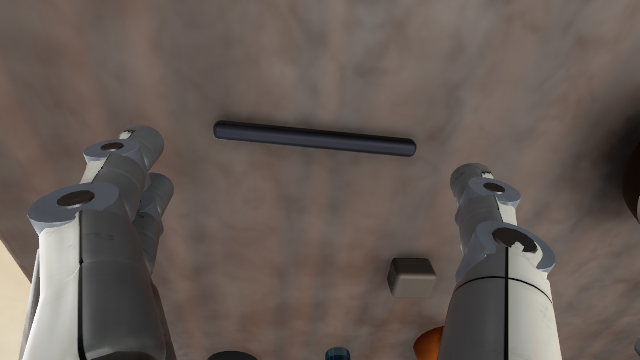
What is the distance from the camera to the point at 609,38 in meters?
0.157

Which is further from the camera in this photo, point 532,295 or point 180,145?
point 180,145

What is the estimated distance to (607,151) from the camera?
0.635 feet

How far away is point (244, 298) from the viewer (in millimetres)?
264

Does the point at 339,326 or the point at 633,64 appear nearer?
the point at 633,64

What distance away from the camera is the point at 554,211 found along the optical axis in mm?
220

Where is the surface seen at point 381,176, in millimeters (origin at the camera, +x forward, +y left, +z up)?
(199, -45, 3)

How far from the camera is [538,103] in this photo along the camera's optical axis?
0.175m

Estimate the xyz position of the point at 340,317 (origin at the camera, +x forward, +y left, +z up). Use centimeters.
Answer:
(28.3, -2.1, -14.1)

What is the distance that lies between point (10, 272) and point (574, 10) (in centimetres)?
211.5

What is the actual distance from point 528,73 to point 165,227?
27.3 centimetres

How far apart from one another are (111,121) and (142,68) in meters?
0.043

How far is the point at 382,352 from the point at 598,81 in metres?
0.316

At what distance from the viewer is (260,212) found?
0.698 feet

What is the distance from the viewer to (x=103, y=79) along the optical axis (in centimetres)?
16.1

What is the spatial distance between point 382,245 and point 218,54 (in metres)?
0.185

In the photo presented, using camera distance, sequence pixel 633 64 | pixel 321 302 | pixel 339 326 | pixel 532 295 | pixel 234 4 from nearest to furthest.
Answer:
pixel 532 295 → pixel 234 4 → pixel 633 64 → pixel 321 302 → pixel 339 326

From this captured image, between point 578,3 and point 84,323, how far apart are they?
0.771 ft

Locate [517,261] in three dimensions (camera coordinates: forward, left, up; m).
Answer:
(0.071, -0.051, -0.021)

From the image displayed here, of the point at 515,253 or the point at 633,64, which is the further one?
the point at 633,64

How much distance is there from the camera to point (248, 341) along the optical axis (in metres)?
0.300

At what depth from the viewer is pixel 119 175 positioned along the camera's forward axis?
0.081 meters

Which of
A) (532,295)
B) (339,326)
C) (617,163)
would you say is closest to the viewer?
(532,295)
